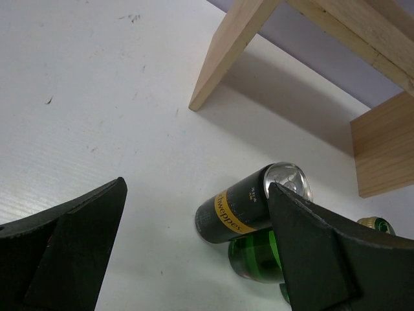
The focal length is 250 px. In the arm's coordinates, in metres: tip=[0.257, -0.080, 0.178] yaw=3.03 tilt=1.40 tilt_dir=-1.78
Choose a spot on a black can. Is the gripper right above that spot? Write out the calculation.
Black can: at (249, 204)
Spot straight below the gripper: (131, 236)
Gap right in the image ≈ 0.074 m
Gap up in the image ≈ 0.014 m
Image right, in the arm's axes = (cos(yaw), sin(yaw)) = (cos(3.03), sin(3.03)) = (-0.994, 0.111)
Image up, in the arm's axes = (-sin(yaw), cos(yaw)) = (-0.111, -0.994)
Move = gap right × image right + gap up × image up = 0.074 × (-0.994, 0.111) + 0.014 × (-0.111, -0.994) = (-0.075, -0.006) m
New position = tip + move = (0.257, -0.080) + (-0.075, -0.006) = (0.182, -0.086) m
Distance to move = √((-0.075)² + (-0.006)²) = 0.075 m
Lined up (within 0.02 m)? 0.075 ≥ 0.02, so no
